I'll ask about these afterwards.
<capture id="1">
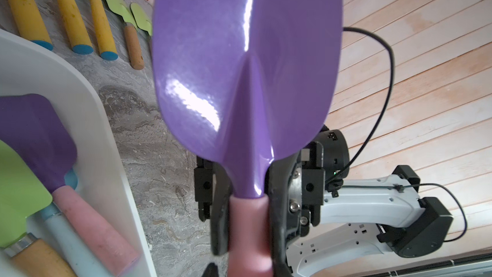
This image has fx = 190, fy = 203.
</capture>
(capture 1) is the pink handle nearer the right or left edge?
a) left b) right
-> a
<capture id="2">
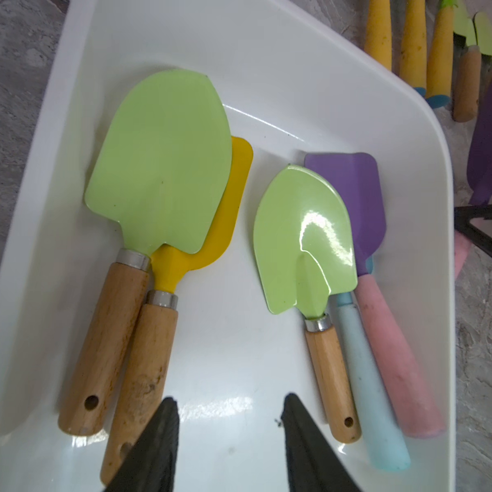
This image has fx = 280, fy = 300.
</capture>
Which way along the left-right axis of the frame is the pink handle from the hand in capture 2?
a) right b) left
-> a
